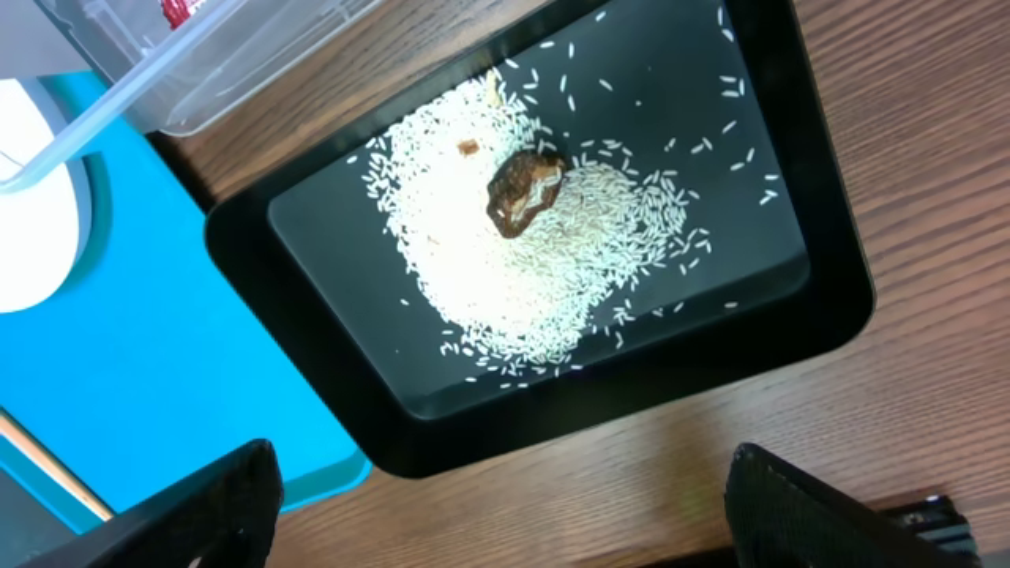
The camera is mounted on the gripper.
The brown scrap at <524, 186> is roughly 2.9cm across.
The true length of the brown scrap at <524, 186>, not its pixel size, is 4.2cm.
The black tray at <821, 308> has a depth from the camera of 24.8cm.
